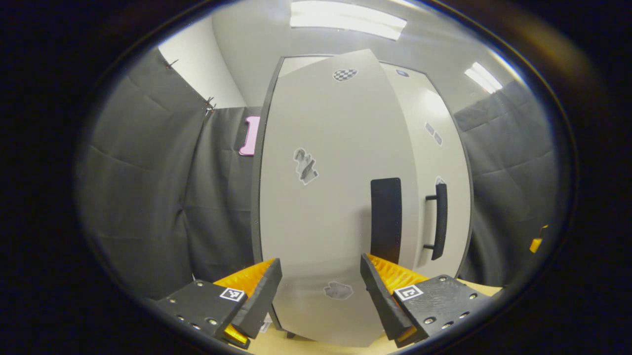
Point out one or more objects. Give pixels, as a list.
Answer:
- tall pale shoe cabinet (340,197)

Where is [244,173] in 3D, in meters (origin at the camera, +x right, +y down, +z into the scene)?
(-0.425, -0.044, 0.854)

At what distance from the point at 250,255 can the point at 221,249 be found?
0.175m

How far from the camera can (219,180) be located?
2.600ft

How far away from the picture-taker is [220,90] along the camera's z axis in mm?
1574

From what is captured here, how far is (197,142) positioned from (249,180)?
0.506 metres

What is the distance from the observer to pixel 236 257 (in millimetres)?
697

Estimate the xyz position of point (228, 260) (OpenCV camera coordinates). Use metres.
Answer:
(-0.497, 0.511, 0.678)

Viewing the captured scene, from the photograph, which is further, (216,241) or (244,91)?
(244,91)

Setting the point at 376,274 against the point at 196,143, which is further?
the point at 196,143

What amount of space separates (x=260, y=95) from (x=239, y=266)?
291.8cm

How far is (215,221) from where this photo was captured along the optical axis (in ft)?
2.360

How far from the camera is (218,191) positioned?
2.543ft

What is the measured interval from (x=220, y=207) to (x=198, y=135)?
1.927ft

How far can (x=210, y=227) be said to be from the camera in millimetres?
700

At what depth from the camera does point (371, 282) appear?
0.295 feet

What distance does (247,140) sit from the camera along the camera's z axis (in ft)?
3.061

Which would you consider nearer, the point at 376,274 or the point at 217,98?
the point at 376,274
